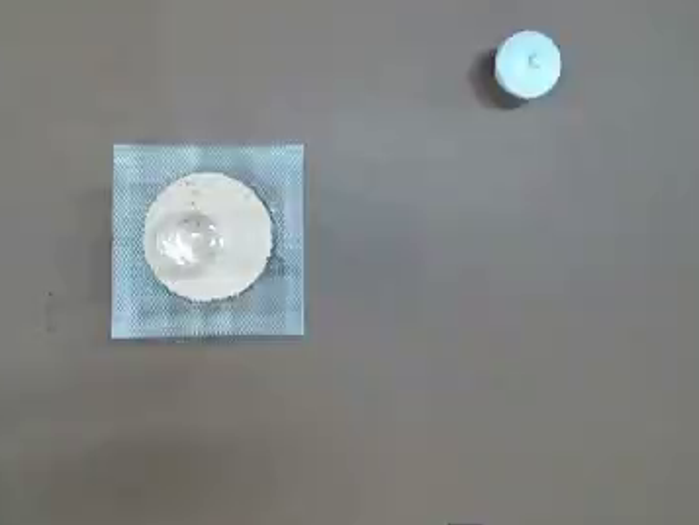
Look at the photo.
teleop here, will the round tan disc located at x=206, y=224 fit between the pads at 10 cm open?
yes

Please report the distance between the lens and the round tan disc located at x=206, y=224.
about 0.490 m

